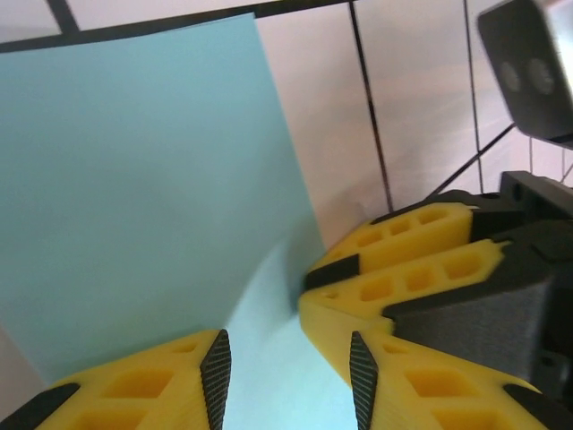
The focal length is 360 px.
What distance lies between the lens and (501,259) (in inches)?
3.55

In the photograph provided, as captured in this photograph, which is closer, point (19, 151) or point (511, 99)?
point (19, 151)

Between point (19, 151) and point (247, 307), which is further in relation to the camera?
point (247, 307)

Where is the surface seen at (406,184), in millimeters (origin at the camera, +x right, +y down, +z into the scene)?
(59, -16, 172)

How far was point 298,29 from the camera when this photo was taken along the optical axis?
0.388 feet

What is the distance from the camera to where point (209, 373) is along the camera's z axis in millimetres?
74

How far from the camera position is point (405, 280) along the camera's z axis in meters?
0.10

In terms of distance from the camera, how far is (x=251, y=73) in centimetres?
10.8

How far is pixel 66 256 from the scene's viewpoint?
0.266ft

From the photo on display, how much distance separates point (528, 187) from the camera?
119 millimetres

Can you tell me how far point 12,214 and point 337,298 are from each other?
84mm

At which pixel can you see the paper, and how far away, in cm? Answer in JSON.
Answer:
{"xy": [135, 179], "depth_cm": 8.9}

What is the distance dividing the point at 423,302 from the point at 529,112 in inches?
2.72

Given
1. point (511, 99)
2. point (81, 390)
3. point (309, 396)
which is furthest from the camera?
point (309, 396)

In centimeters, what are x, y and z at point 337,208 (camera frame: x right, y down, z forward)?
(2.1, -0.4, 14.0)

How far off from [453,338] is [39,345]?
9.7 cm

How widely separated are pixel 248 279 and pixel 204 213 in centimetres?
2.8

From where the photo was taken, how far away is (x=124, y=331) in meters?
0.09
